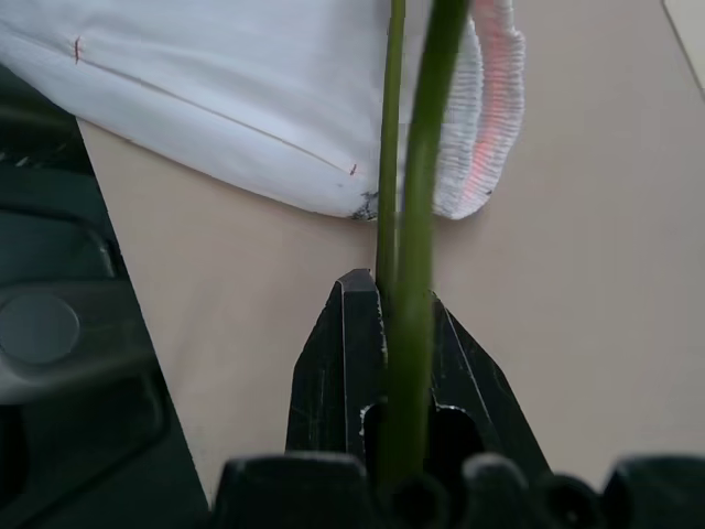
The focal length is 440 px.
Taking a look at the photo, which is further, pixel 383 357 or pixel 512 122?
pixel 512 122

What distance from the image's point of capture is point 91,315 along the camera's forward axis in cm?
36.0

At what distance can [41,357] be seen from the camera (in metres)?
0.313

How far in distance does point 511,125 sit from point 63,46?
0.655 ft

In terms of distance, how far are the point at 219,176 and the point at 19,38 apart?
0.100 m

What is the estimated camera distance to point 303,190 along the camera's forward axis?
20.3 centimetres

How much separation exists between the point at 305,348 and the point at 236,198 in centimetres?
15.2

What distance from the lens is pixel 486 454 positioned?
0.057 metres

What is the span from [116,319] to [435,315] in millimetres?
377

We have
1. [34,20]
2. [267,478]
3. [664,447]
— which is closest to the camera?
[267,478]

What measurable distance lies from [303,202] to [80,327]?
0.832 ft

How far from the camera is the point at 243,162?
0.198 metres

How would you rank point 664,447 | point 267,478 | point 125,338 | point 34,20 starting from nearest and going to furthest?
point 267,478, point 34,20, point 664,447, point 125,338

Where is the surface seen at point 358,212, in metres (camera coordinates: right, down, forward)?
(0.005, -0.025, 0.205)

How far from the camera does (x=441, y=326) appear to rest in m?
0.073

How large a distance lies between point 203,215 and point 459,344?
0.163 m

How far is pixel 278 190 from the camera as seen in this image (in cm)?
20.0

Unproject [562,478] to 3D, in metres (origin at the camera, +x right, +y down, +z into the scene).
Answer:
(0.025, 0.025, 0.051)

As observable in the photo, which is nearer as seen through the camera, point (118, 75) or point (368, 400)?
point (368, 400)

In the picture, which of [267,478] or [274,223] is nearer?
[267,478]

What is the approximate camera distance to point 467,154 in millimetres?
175

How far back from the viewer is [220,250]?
0.206m

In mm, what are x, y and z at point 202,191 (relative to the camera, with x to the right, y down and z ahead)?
(-69, -34, 205)
